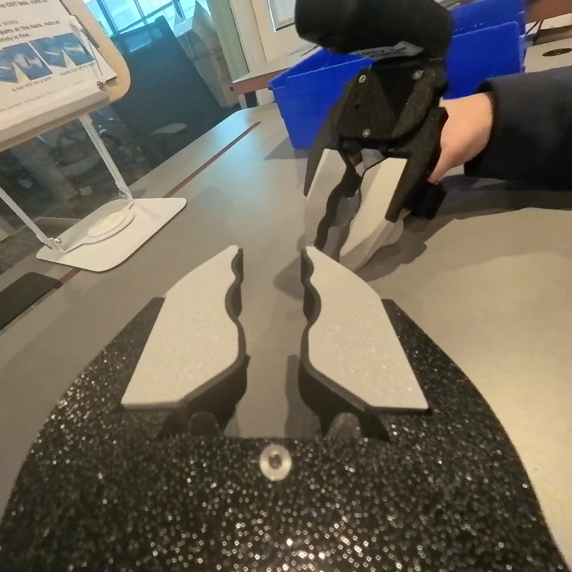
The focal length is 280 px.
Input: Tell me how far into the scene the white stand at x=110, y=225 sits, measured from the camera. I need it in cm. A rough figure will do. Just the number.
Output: 40
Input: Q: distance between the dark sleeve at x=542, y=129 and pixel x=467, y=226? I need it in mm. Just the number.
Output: 76
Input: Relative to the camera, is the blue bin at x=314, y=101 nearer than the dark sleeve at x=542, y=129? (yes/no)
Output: No
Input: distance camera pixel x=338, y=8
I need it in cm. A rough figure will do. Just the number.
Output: 12
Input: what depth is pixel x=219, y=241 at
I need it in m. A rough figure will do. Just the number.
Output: 0.31
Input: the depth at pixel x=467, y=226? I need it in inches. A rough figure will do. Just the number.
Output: 9
